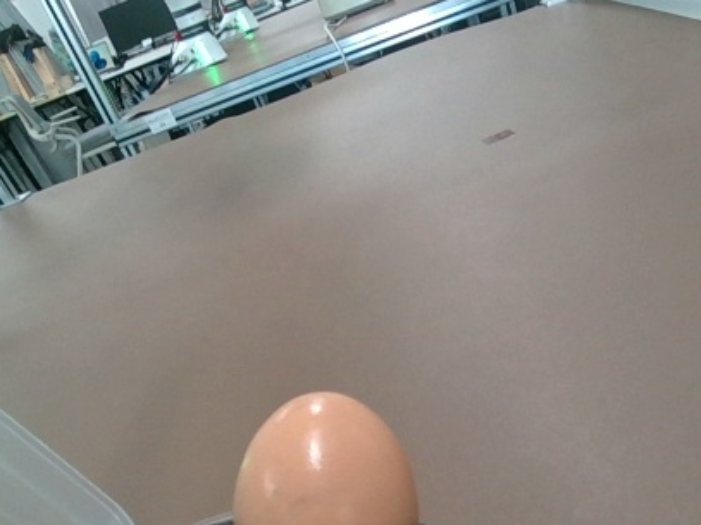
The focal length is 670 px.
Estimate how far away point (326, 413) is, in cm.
15.3
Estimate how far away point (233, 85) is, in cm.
177.3
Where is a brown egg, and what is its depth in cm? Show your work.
Pixel: (326, 517)
Edge pixels: (235, 519), (417, 519)
Apparent size = 417 - 235 = 182 px
Actual size ≈ 4.1 cm
Distance from the camera = focal length * actual size / apparent size = 670 * 4.1 / 182 = 15.1 cm
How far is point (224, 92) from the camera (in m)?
1.773
